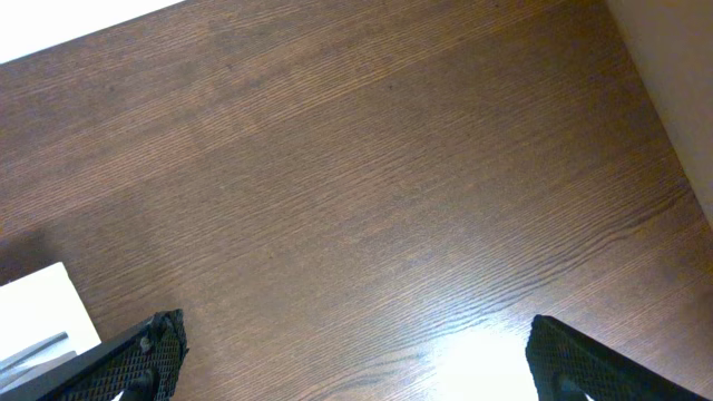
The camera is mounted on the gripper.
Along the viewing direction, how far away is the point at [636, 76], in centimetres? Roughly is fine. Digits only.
41
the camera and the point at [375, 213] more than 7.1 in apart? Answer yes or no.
yes
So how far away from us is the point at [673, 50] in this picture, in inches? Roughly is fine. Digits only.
15
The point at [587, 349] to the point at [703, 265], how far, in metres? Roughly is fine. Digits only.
0.49
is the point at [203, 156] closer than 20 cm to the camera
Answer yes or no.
no
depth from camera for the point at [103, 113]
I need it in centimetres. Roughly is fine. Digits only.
34
